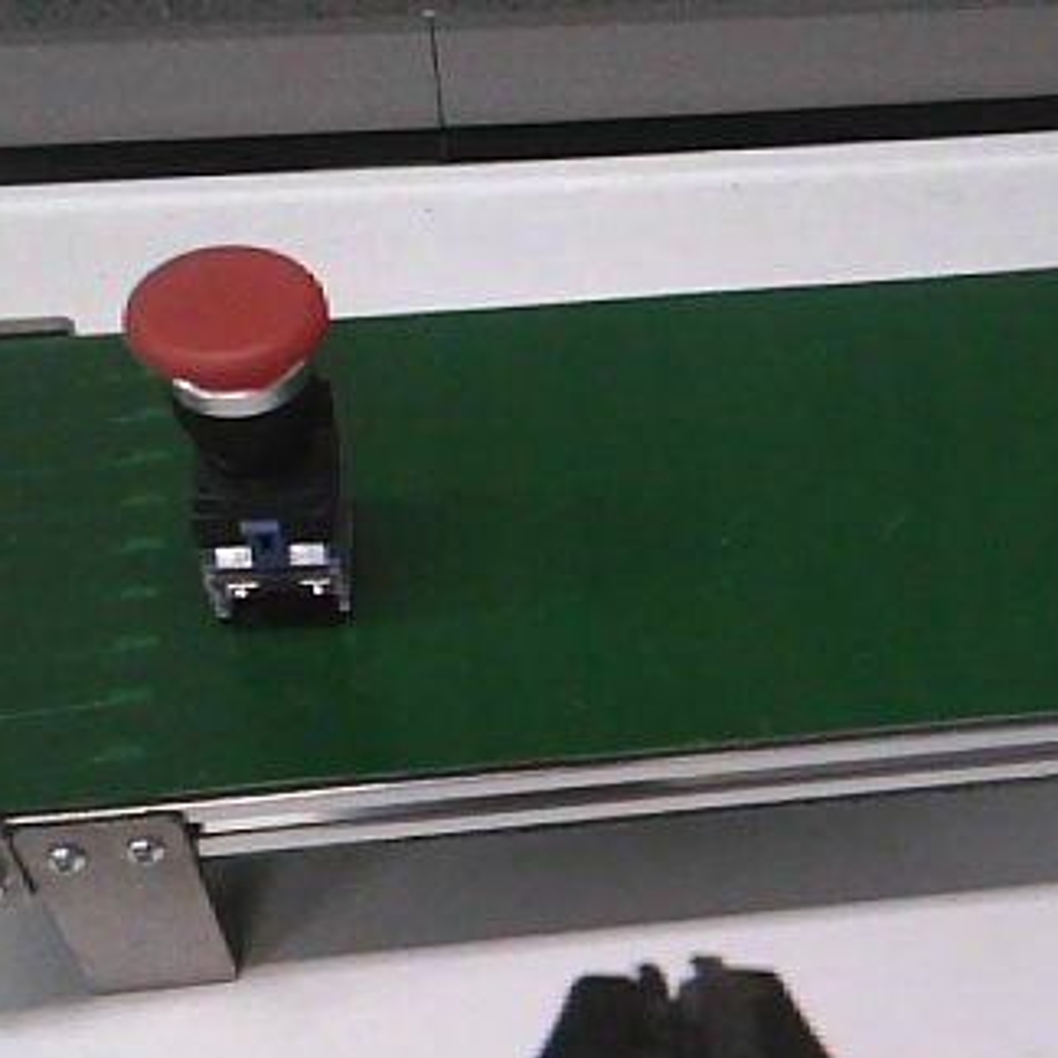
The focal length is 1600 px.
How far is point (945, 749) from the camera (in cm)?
34.1
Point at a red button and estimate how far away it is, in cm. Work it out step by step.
Location: (223, 318)
Edge pixels: (125, 318), (328, 318)
Span in the image = 328 - 125 = 203 px
Actual span: about 3.7 cm
Depth = focal length * actual span / span in the image = 1600 * 3.7 / 203 = 29.2 cm
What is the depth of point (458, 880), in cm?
39.5
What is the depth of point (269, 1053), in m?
0.366
